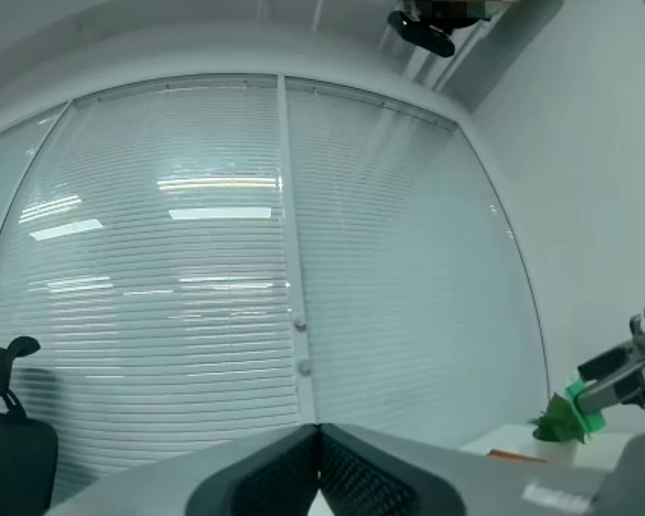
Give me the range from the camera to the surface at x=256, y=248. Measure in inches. 23.4 in
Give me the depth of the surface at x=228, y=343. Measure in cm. 48.0 cm
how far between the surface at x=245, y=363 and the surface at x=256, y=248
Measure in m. 0.292 m
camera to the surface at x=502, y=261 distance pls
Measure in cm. 85.9 cm
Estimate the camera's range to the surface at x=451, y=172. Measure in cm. 99.1 cm
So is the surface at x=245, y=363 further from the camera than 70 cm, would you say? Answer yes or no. no
